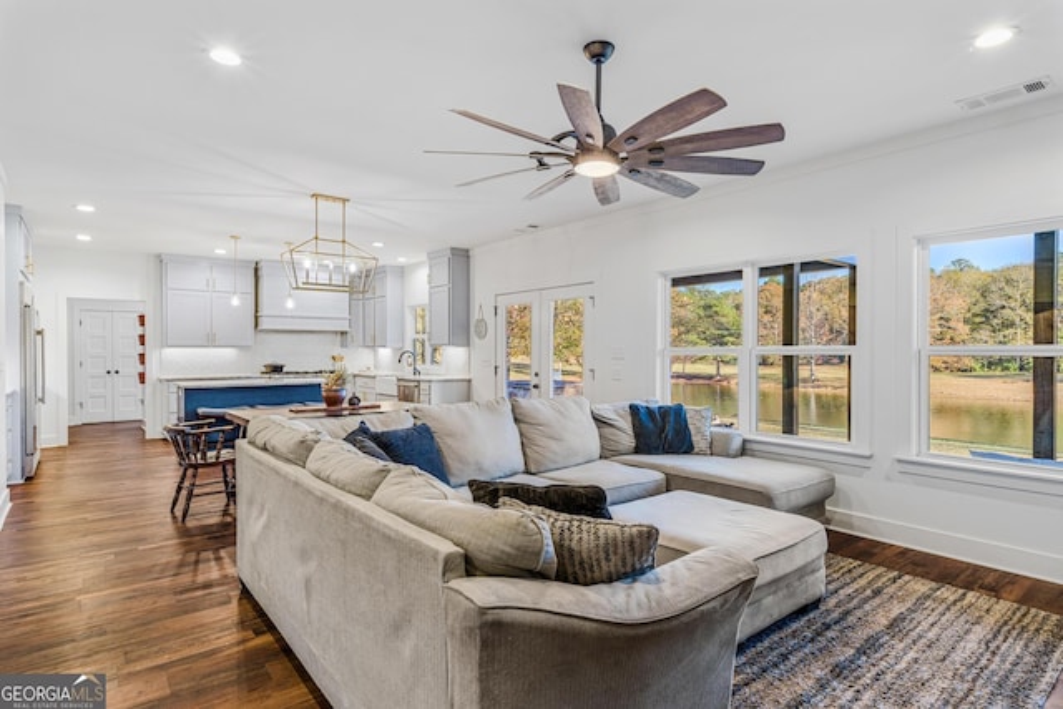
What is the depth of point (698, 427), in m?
4.453
